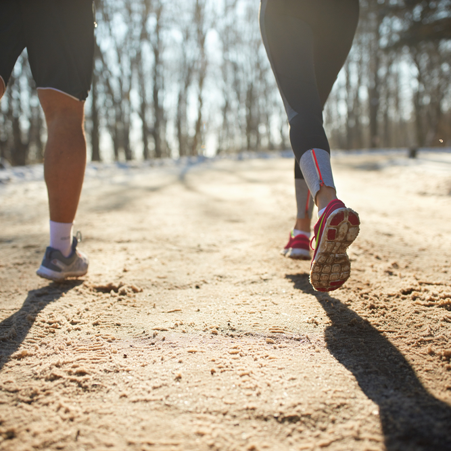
Identify whichever of the gray running shoe seen at 63,263 and the red running shoe seen at 333,246 lies farther from the camera. Reply in plain English.
When the gray running shoe seen at 63,263 and the red running shoe seen at 333,246 are compared by camera distance, the farther is the gray running shoe.
What's the z-distance of the point at 63,283 from the camera? Reply in plain English.
In camera coordinates, the point at 63,283 has a depth of 1.49m.
quick q: the point at 58,184 under 0.6m from the cam? Answer yes or no.
no
Tell me how far into the scene the point at 75,172 sits, measured from the camera. Reply in plain English.
The range from the camera to the point at 75,172 is 1.46m.
Find the real distance, not the image one, between the red running shoe seen at 333,246 and the gray running shoe seen at 63,263. Reply in plain English.
As the crow flies, the red running shoe seen at 333,246 to the gray running shoe seen at 63,263 is 0.84m.
Estimate the camera's range to the point at 61,73. Reply in plain English.
The camera is separated from the point at 61,73 by 1.41m.
